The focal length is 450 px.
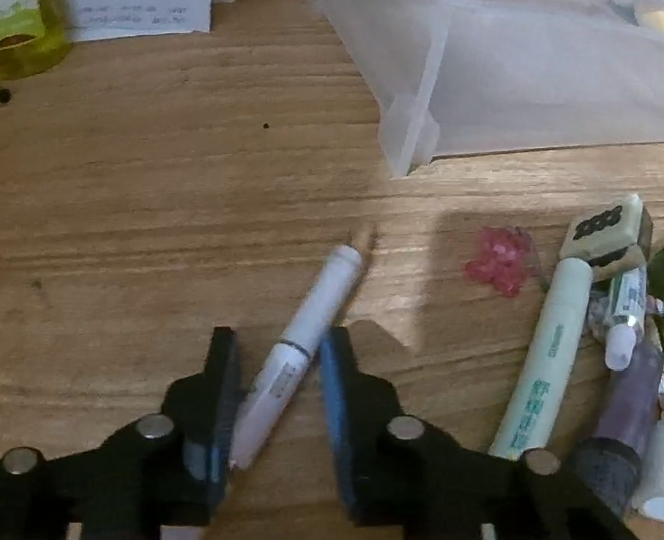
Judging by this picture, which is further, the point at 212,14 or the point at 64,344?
the point at 212,14

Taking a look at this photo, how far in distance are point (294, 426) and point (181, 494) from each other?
0.06 m

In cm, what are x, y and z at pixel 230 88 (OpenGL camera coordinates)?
(-4.8, 8.7, -19.9)

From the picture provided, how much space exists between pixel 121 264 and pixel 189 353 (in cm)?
4.2

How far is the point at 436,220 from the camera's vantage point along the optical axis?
16.8 centimetres

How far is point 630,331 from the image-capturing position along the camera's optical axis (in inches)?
4.83

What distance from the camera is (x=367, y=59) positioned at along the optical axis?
0.19m

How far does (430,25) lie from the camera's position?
0.12m

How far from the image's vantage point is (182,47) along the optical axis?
0.717ft

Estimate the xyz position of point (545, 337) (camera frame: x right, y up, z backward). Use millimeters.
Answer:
(67, -22, -129)

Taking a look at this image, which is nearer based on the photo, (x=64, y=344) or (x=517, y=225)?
(x=64, y=344)

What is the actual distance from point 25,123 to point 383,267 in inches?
7.18

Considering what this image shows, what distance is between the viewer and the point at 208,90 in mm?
198

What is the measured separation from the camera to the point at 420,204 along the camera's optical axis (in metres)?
0.17

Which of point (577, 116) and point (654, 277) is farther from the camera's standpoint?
point (577, 116)

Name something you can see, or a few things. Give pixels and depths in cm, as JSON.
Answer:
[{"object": "wooden worktop", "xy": [107, 225], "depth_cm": 15.0}, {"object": "white pen", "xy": [305, 338], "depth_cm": 12.6}]

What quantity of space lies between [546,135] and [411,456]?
172 mm

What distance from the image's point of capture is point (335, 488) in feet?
0.37
